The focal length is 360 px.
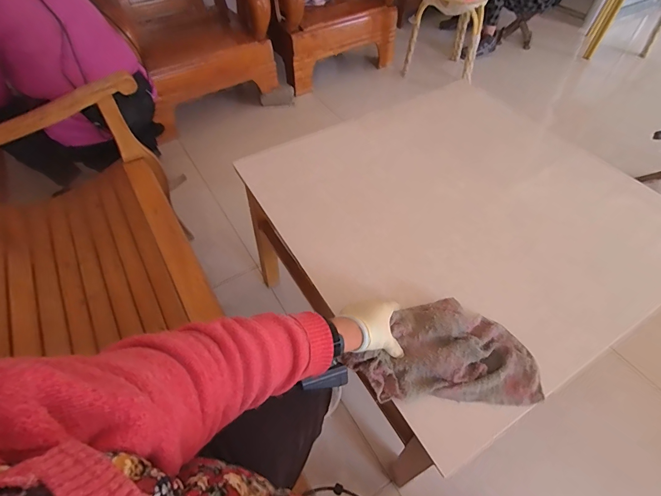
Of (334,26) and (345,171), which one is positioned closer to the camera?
(345,171)

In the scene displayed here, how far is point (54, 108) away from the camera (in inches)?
36.36

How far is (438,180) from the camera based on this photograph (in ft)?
3.01

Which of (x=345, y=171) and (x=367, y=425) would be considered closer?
(x=345, y=171)

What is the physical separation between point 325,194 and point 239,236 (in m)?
1.01

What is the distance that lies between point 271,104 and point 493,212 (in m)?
1.66

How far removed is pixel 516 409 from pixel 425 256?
31.1cm

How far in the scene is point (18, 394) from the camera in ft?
0.54

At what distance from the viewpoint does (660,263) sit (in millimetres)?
780

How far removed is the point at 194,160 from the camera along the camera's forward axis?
1.82m

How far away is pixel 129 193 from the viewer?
1.07 metres

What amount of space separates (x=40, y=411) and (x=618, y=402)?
158.1 centimetres

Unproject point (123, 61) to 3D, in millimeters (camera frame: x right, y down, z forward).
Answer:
(-760, -685, 1330)

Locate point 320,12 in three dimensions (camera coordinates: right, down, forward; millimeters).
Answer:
(-61, -1394, 2144)

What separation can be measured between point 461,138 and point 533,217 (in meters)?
0.36

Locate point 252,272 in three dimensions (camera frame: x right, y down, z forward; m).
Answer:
(-0.286, 0.091, 1.327)

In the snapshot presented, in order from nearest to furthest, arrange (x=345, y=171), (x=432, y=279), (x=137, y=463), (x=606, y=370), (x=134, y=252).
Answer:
(x=137, y=463) < (x=432, y=279) < (x=345, y=171) < (x=134, y=252) < (x=606, y=370)

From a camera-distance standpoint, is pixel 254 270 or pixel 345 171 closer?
pixel 345 171

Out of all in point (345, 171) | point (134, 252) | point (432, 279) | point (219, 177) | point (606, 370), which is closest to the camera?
point (432, 279)

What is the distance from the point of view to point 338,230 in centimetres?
77.8

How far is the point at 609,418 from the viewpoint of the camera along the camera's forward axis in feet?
3.98

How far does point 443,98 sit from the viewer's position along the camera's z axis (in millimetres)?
1168

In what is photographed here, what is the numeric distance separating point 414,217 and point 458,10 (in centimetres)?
188.5
